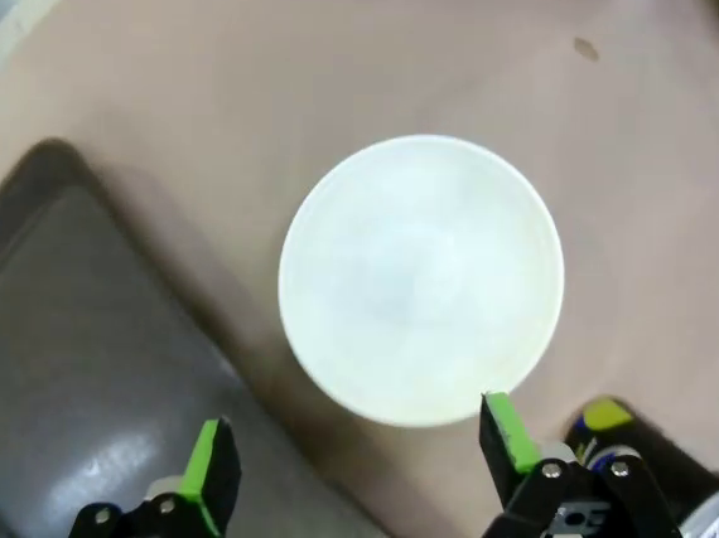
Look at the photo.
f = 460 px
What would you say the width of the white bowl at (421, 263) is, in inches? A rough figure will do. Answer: Around 4 inches across.
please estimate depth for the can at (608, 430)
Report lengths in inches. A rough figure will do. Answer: I'd estimate 7 inches.
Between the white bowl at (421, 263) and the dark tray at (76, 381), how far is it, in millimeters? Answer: Close to 203 millimeters.
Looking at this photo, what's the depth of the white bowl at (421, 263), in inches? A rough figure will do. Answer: Around 8 inches.
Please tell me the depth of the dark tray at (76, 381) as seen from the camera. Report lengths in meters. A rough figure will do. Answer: I'd estimate 0.23 meters.
